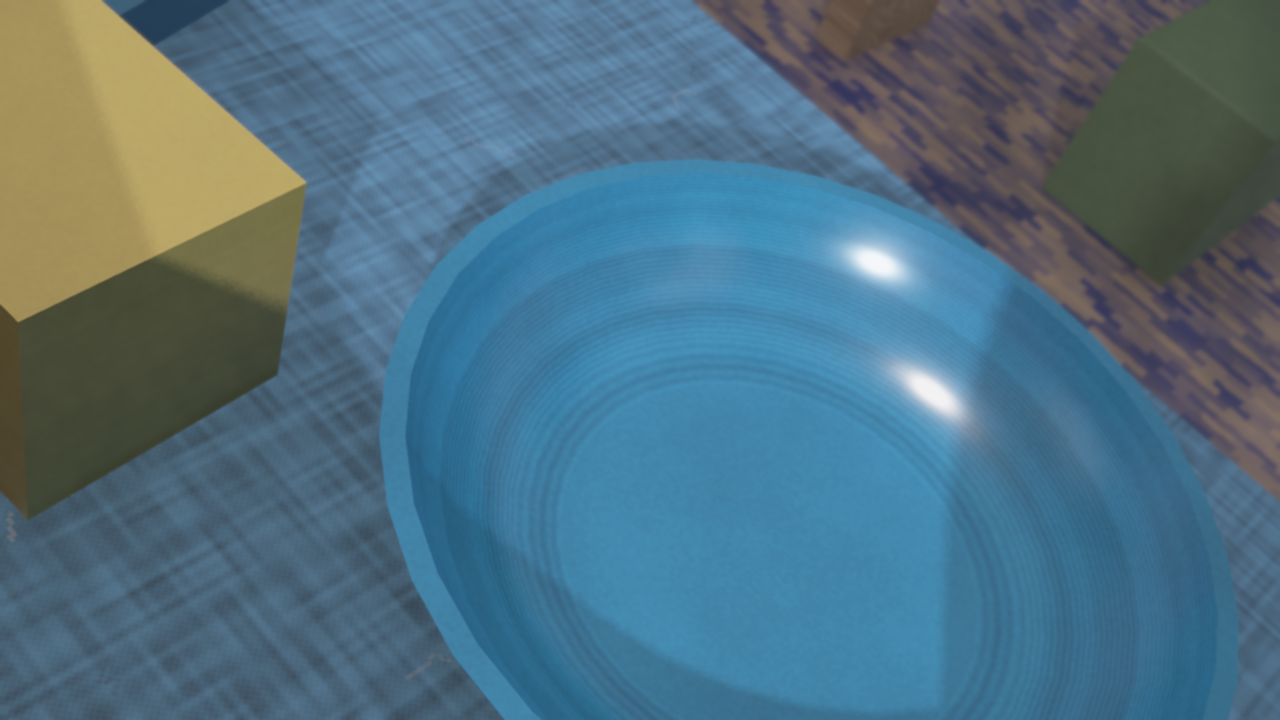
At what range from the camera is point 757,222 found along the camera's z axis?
0.221m

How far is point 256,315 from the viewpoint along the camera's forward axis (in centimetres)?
18.6

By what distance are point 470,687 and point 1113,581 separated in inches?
3.51

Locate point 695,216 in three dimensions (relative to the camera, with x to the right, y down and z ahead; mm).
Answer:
(8, -21, 218)

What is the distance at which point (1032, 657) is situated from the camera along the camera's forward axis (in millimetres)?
197

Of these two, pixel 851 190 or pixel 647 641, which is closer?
pixel 647 641

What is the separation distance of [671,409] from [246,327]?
61 mm

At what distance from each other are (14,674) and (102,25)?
0.260 ft

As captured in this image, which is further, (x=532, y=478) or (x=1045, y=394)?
(x=1045, y=394)

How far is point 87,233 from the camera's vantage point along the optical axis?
0.160 m

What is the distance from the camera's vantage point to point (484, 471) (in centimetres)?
18.8

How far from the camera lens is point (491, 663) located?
0.153 metres

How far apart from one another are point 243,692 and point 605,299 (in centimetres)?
7.6

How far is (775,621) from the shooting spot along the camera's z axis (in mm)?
192

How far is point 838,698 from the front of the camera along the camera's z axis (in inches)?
7.36

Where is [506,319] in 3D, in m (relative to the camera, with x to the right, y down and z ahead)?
(-0.018, -0.006, 0.199)
